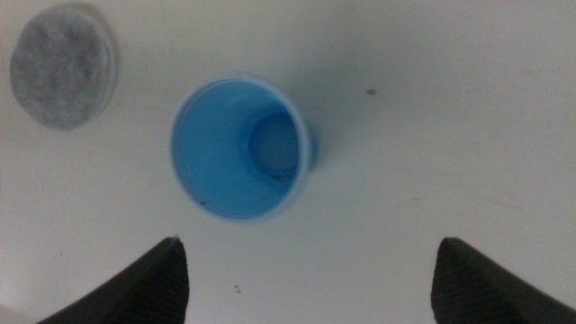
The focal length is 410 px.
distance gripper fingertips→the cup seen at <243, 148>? 150 mm
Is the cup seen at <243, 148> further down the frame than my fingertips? no
